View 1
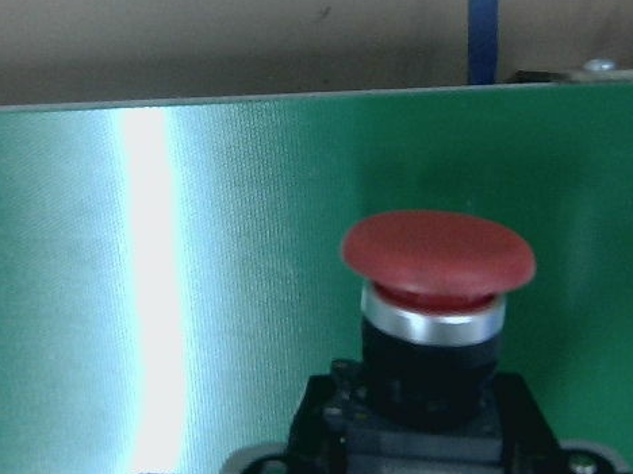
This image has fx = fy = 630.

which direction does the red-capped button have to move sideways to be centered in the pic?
Left
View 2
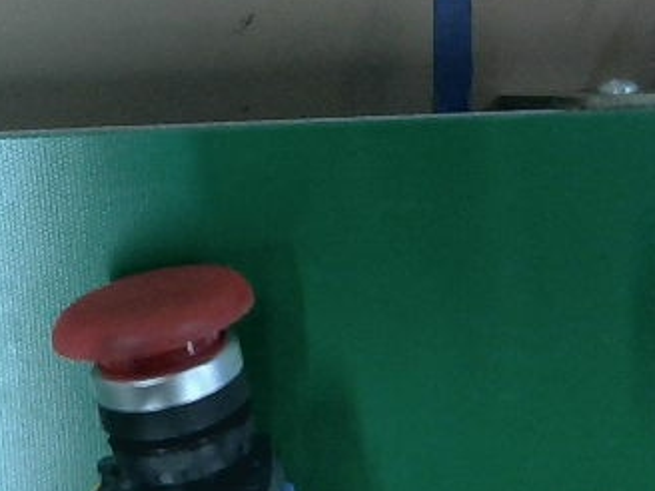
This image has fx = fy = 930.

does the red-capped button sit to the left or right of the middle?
Left
